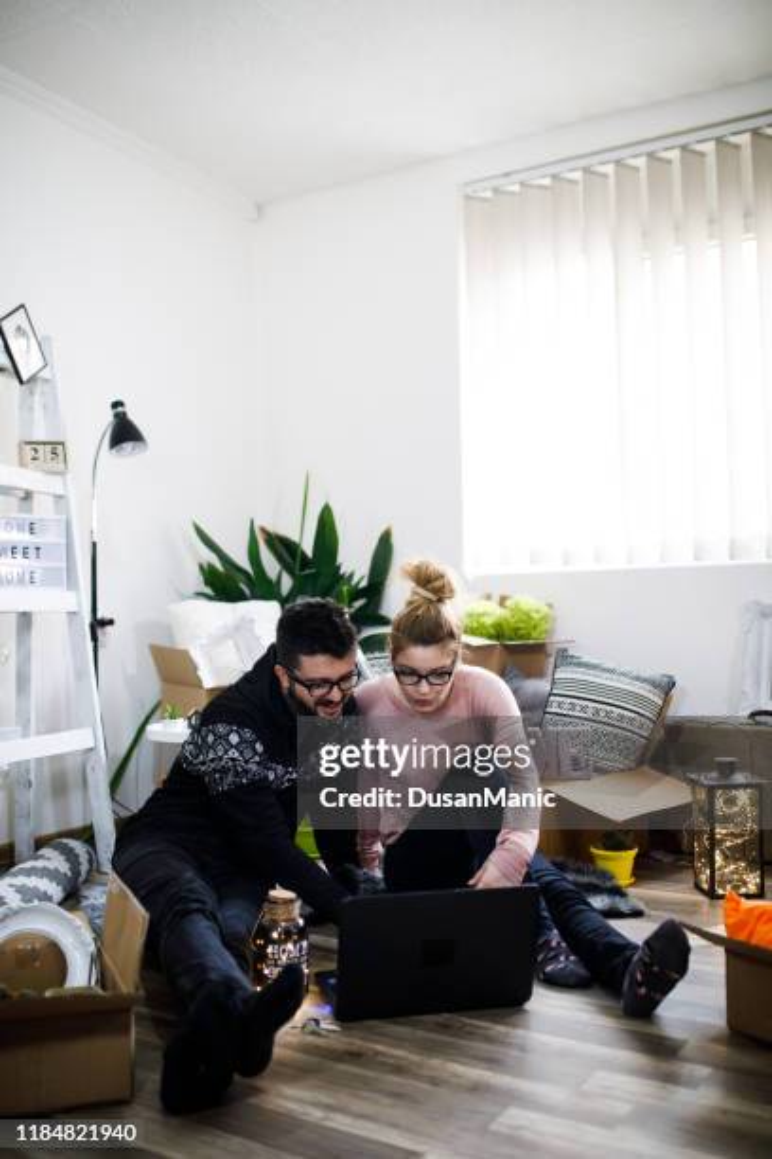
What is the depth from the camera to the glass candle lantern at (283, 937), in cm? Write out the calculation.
Opposite edges: (270, 890), (270, 982)
Real size parallel to the image plane ≈ 16.8 cm
Size in pixels = 982 − 890 = 92 px
Focal length ≈ 1020 px
Depth = focal length × real size ÷ size in pixels = 1020 × 16.8 ÷ 92 = 186.3 cm
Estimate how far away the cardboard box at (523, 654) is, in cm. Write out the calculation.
Opposite edges: (463, 640), (571, 645)
Real size parallel to the image plane ≈ 37.6 cm
Size in pixels = √((571 − 463)² + (645 − 640)²) = 108 px
Depth = focal length × real size ÷ size in pixels = 1020 × 37.6 ÷ 108 = 355.1 cm
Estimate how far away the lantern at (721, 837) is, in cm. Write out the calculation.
Opposite edges: (720, 757), (726, 894)
Real size parallel to the image plane ≈ 36.1 cm
Size in pixels = √((726 − 720)² + (894 − 757)²) = 137 px
Depth = focal length × real size ÷ size in pixels = 1020 × 36.1 ÷ 137 = 268.8 cm
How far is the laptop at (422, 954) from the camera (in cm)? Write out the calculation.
Opposite edges: (336, 958), (535, 949)
Real size parallel to the image plane ≈ 34.4 cm
Size in pixels = √((535 − 336)² + (958 − 949)²) = 199 px
Depth = focal length × real size ÷ size in pixels = 1020 × 34.4 ÷ 199 = 176.3 cm
